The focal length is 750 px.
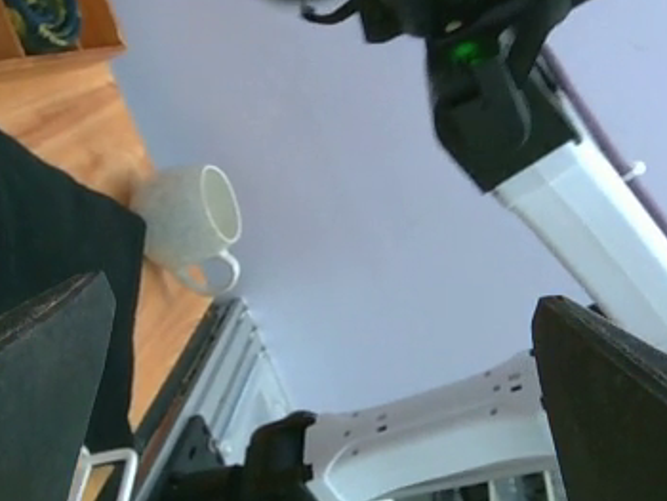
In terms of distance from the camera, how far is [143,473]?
0.62 meters

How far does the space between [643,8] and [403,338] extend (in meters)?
0.45

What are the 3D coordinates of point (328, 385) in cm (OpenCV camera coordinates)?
(-0.6, 17.0, 95.5)

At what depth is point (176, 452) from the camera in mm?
665

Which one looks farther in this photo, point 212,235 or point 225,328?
point 225,328

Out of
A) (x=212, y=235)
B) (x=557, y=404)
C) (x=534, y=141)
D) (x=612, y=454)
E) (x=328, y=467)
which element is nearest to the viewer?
(x=612, y=454)

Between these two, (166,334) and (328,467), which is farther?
(166,334)

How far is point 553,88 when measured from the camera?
0.37m

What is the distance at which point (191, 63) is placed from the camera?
2.624 feet

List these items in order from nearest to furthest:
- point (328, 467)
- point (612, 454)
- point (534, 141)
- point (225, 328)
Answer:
point (612, 454) < point (534, 141) < point (328, 467) < point (225, 328)

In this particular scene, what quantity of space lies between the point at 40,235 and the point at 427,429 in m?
0.31

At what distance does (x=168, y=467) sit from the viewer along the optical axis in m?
0.65

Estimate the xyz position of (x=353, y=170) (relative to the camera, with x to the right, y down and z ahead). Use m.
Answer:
(0.022, -0.090, 0.830)

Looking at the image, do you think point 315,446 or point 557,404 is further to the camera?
point 315,446

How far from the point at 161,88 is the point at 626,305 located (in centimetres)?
56.3

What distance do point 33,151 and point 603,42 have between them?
546 mm

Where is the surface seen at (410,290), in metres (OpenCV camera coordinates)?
(0.090, 0.046, 0.883)

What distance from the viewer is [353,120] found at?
0.81 metres

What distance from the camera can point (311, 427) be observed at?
60.7 cm

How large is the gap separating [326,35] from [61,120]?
289 millimetres

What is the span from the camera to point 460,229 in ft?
2.76

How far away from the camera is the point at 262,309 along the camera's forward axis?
0.92 metres

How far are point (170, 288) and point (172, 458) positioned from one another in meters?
0.17
